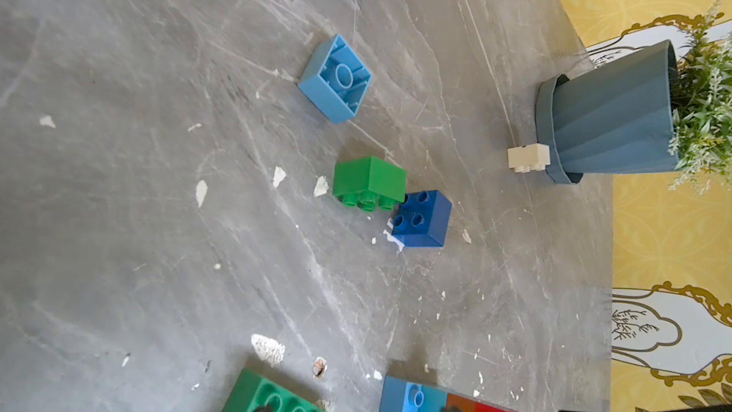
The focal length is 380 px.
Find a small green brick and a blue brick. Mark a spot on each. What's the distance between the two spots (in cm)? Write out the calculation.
Small green brick: pixel (368, 180), depth ~ 21.0 cm
Blue brick: pixel (334, 82), depth ~ 21.1 cm
Gap across the image ~ 5.5 cm
Depth gap = 21.1 - 21.0 = 0.1 cm
Total distance = sqrt(gap across the image**2 + depth gap**2) = sqrt(5.5**2 + 0.1**2) = 5.5 cm
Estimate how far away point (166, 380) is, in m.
0.16
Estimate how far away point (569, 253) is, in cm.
52.1
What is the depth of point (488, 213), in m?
0.37
